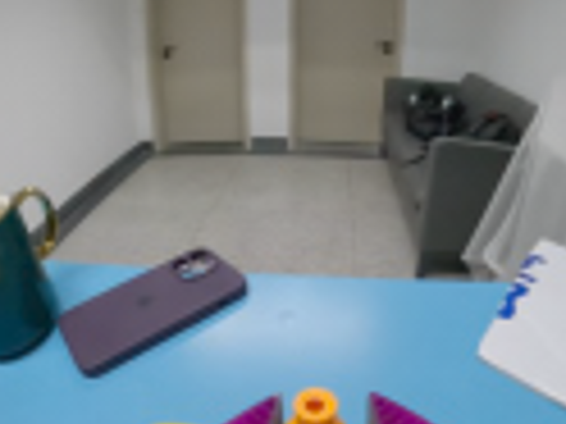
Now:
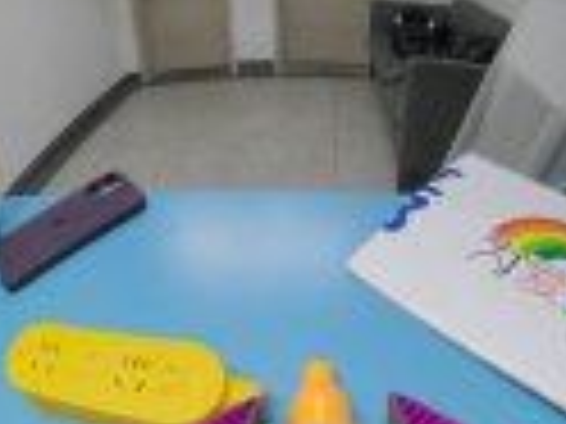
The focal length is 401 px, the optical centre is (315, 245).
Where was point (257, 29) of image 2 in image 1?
[272, 105]
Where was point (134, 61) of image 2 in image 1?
[148, 129]
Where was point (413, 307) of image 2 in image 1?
[540, 385]
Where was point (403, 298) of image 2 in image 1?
[533, 380]
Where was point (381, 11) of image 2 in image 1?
[395, 89]
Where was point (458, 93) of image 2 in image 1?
[480, 173]
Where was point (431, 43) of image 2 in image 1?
[445, 122]
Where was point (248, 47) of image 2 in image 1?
[263, 123]
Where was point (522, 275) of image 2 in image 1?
out of view
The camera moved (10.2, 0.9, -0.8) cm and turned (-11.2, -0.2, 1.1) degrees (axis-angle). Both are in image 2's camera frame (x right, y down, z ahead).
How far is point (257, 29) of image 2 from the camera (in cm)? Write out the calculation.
Match in image 1: (272, 105)
Lens distortion: too large to triangulate
Estimated depth ~ 301.8 cm
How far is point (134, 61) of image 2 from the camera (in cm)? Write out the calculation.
Match in image 1: (148, 129)
Lens distortion: too large to triangulate
Estimated depth ~ 314.2 cm
